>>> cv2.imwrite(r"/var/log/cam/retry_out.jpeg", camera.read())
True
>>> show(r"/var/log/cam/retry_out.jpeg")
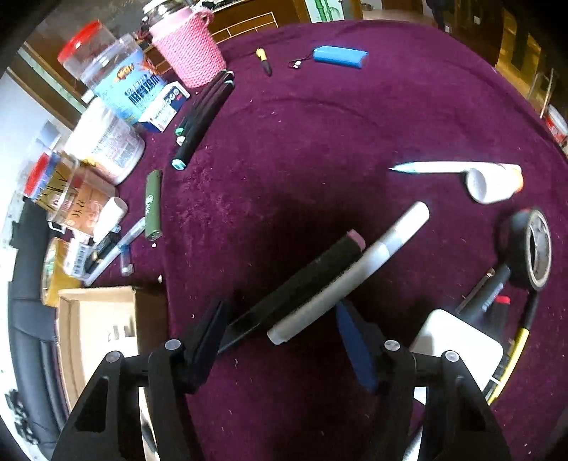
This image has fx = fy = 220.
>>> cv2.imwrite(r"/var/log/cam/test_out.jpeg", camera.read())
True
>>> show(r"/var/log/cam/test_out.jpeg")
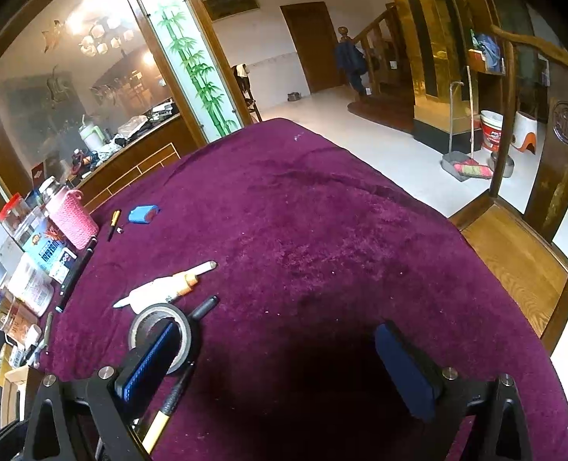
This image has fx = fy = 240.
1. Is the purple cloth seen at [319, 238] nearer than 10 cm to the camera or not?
Nope.
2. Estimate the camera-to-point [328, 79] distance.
About 396.0 cm.
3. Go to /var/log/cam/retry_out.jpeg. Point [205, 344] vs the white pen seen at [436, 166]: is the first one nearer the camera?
Yep.
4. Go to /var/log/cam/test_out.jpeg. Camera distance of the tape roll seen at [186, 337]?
About 14.5 cm.
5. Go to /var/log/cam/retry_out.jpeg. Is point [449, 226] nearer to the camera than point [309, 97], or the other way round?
Point [449, 226].
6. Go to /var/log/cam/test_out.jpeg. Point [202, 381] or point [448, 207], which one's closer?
Point [202, 381].
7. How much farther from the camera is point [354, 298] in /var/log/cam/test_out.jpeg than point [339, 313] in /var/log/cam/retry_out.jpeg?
4.5 cm.
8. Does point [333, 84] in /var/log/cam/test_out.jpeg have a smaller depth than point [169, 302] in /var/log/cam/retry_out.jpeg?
Nope.
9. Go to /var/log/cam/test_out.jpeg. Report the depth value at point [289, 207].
About 25.2 cm.
